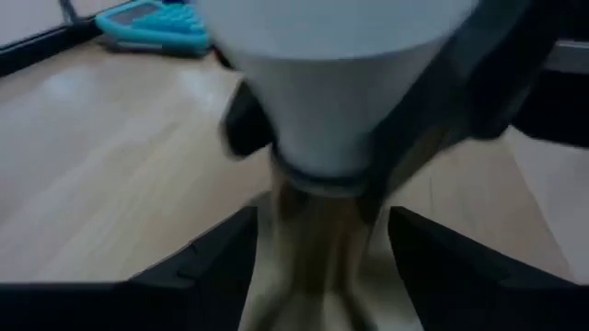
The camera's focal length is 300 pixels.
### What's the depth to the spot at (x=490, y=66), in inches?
3.1in

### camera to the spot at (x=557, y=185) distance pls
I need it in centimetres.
20.5cm

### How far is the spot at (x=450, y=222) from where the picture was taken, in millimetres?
179mm

